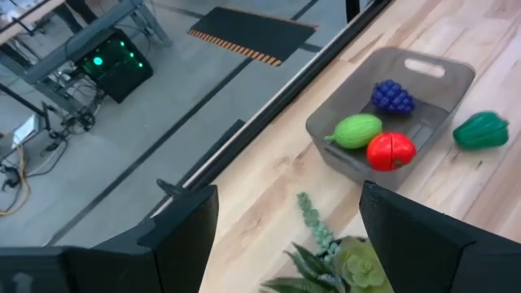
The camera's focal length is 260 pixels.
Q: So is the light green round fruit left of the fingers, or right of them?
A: Right
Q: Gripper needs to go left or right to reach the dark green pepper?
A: Right
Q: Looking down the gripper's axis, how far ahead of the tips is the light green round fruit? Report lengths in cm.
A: 26.7 centimeters
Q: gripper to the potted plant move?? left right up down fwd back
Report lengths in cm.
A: 6.7 centimeters to the right / 14.0 centimeters down / 10.2 centimeters forward
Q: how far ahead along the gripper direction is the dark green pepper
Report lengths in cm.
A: 21.5 centimeters
